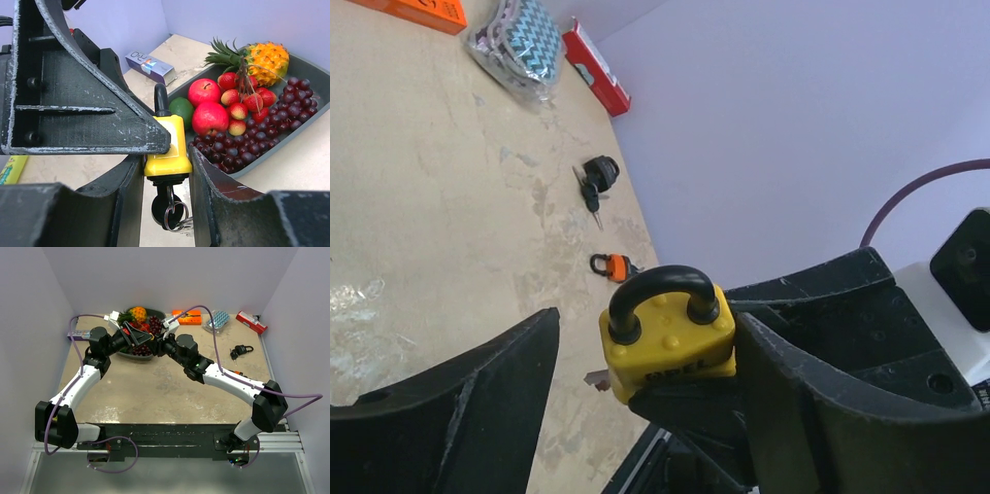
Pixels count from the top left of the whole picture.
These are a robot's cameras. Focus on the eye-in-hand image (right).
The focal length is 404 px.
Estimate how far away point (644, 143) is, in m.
0.84
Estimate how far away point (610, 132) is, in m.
0.80
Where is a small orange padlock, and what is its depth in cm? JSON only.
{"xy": [611, 268], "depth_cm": 65.0}
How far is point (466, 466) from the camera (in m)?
0.08
